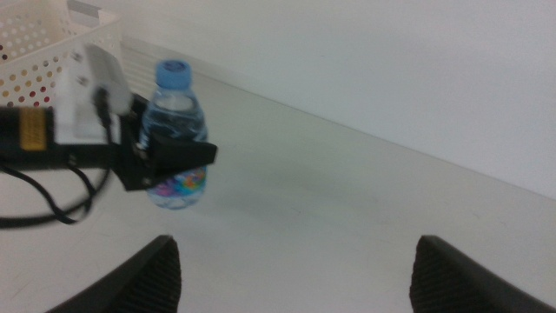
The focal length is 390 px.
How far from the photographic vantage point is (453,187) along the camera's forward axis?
547mm

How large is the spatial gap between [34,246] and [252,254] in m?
0.250

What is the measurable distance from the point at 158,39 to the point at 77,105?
0.513 meters

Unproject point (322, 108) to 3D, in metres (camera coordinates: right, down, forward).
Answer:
(0.075, -0.081, 0.659)

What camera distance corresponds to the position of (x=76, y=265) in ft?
1.430

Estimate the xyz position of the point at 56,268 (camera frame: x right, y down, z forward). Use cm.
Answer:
(-24.2, 12.2, 43.2)

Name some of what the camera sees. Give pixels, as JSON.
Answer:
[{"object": "water bottle", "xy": [174, 130]}]

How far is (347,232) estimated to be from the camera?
1.584 ft

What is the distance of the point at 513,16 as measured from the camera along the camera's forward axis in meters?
0.447

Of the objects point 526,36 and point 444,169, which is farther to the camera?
point 444,169

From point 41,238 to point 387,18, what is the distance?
509 millimetres

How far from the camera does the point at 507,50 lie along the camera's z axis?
0.469 m

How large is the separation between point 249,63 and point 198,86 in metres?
0.114

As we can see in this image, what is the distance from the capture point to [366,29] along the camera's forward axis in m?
0.546

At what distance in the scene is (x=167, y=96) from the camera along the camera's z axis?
0.350 m

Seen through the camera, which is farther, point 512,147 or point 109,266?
point 512,147

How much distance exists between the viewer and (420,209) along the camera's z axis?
0.515 meters

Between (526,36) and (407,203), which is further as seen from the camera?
(407,203)
